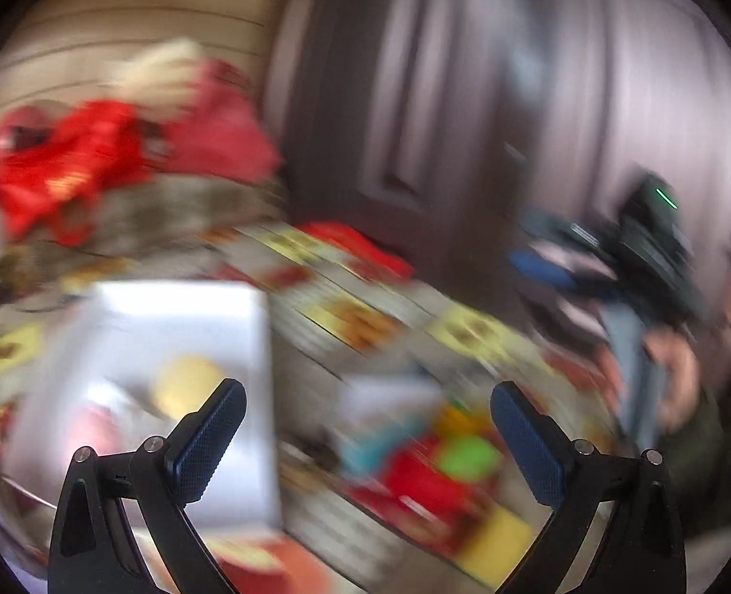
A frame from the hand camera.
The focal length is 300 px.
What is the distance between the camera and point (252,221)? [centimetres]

About 72.1 cm

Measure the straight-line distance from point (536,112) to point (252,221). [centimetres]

About 76.2 cm

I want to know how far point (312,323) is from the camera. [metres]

About 0.395 m

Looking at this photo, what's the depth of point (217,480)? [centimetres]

About 17.5 cm

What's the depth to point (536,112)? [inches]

About 19.9 in

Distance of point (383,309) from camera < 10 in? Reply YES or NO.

NO

